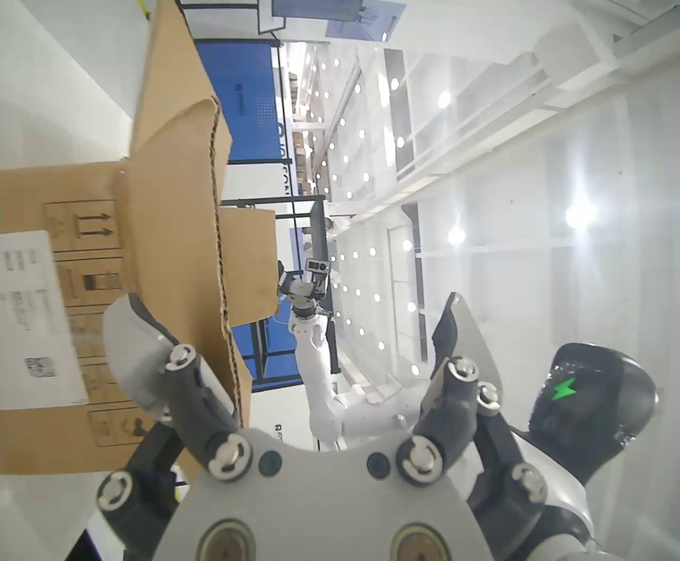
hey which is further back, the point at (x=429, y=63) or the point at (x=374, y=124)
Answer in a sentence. The point at (x=374, y=124) is more distant.
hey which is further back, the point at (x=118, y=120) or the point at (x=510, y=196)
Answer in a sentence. The point at (x=510, y=196) is more distant.
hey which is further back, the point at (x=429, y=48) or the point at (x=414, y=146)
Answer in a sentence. The point at (x=414, y=146) is more distant.
